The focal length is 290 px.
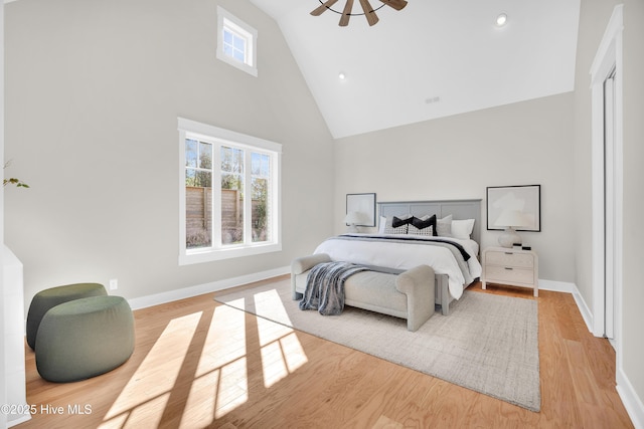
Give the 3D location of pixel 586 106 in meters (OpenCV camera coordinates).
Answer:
(2.78, -1.13, 3.06)

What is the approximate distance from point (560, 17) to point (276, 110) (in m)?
3.99

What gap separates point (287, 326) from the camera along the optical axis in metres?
2.82

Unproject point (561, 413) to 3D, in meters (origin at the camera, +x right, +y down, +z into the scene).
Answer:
(1.32, 1.09, 1.60)

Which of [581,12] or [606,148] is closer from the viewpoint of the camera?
[606,148]

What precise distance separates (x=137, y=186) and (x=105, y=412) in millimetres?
2398

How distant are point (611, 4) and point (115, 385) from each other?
4.30 meters

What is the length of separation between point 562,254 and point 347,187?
373cm

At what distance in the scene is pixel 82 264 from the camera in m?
2.92

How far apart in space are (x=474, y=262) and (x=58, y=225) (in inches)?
180

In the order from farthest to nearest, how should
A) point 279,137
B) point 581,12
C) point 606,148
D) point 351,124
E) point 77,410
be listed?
point 351,124
point 279,137
point 581,12
point 606,148
point 77,410

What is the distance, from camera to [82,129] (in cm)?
293

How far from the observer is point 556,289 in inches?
160

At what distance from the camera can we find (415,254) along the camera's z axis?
3.29 meters

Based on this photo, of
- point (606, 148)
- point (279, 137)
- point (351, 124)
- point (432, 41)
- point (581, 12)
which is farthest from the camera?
point (351, 124)

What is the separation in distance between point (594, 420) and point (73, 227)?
423 centimetres

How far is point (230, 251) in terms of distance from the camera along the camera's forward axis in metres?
4.30

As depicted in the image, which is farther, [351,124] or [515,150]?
[351,124]

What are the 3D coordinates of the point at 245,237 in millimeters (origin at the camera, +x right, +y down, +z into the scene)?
(-1232, 370, 4652)

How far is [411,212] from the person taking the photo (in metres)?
5.31

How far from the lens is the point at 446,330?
270 cm

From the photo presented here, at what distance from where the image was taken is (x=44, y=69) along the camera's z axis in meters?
2.70
